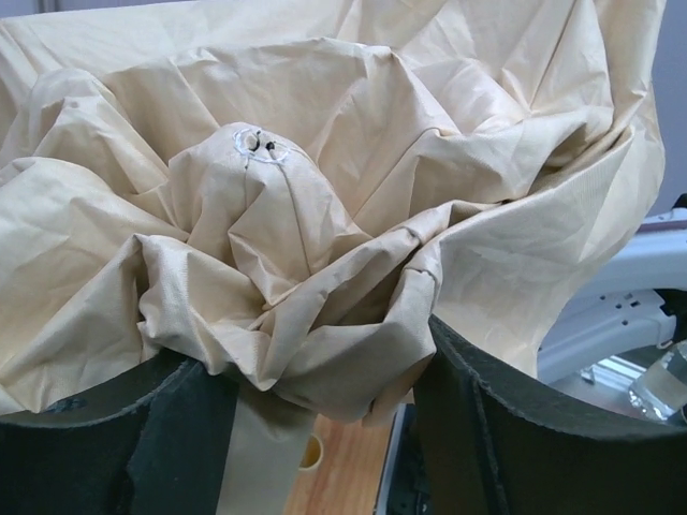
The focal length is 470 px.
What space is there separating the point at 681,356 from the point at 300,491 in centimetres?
58.7

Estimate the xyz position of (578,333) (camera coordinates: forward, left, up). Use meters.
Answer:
(0.464, -0.232, -0.075)

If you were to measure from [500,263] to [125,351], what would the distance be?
0.112 metres

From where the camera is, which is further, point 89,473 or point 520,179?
point 520,179

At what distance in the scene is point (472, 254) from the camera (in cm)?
13.7

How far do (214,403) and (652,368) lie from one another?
83.6 centimetres

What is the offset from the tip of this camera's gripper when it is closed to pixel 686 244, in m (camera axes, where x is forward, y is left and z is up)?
(0.244, -0.293, 0.030)

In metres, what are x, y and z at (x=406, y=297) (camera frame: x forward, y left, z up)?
(0.107, -0.014, -0.009)

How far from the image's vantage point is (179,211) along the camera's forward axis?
0.135 meters

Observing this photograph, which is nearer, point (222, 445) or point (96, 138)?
point (222, 445)

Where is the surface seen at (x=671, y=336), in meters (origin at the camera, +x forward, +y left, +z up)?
(0.461, -0.322, -0.078)

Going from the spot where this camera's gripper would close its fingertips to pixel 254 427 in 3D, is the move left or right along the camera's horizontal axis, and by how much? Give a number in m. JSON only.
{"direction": "left", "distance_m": 0.019}

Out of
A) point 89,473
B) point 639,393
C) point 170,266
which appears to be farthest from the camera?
point 639,393

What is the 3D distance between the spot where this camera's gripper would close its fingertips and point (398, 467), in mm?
468

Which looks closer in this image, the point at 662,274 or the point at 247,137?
the point at 247,137

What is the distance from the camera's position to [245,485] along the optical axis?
0.439ft

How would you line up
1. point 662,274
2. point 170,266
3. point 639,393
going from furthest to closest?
point 639,393
point 662,274
point 170,266

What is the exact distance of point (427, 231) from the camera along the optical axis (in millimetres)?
120

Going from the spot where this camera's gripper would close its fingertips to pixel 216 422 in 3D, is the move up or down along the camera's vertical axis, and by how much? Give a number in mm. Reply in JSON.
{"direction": "down", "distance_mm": 21}

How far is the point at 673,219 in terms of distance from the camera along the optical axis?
16.50 inches

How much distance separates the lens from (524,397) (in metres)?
0.081

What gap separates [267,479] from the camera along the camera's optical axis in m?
0.137

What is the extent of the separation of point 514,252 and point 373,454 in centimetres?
47.4

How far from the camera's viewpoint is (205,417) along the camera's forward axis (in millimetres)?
101

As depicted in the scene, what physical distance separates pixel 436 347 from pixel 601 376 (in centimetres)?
81.2

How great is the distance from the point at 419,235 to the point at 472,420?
0.159 ft

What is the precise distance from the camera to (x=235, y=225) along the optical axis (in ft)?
0.397
